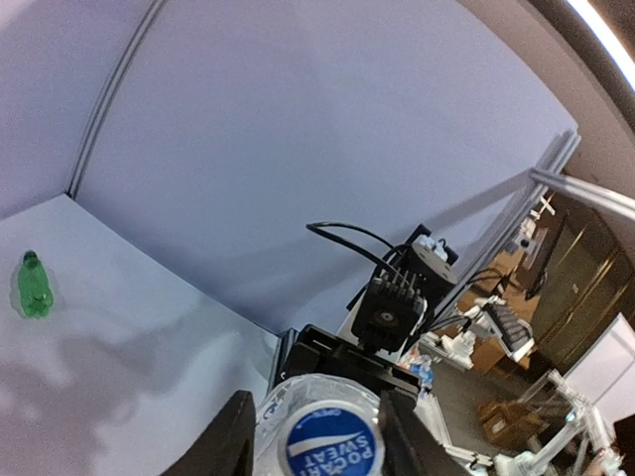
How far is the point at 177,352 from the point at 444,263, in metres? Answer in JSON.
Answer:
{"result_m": 0.532}
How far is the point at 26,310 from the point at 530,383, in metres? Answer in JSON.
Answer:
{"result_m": 5.509}
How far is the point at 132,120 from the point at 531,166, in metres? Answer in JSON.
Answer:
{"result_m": 1.020}
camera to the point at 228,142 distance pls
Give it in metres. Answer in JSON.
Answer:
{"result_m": 0.747}
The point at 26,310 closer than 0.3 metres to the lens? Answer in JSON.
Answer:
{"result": false}
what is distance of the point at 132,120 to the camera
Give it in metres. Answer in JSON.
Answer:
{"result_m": 0.731}
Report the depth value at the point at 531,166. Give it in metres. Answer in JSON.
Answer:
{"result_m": 0.739}
